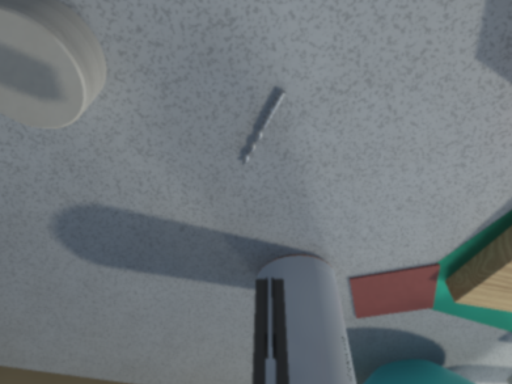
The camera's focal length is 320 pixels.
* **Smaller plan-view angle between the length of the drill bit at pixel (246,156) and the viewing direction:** 25°
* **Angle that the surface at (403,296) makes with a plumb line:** 90°
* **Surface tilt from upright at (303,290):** 0°
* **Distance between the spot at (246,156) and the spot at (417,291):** 21.1 cm
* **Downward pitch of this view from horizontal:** 49°
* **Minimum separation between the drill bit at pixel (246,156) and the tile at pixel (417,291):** 15.0 cm
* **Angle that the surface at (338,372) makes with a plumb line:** 0°
